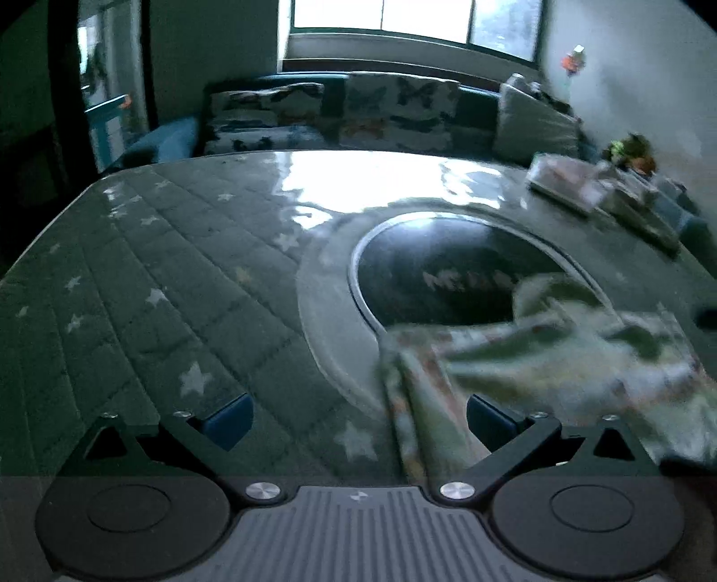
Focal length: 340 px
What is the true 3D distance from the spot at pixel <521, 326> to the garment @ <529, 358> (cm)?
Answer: 2.5 cm
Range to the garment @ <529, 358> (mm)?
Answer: 198 mm
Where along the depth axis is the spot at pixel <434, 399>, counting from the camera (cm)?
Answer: 17.5 cm
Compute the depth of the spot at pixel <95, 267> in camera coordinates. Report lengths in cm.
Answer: 26.4 cm
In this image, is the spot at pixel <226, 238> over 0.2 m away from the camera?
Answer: yes
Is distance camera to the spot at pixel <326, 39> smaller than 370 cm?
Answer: yes
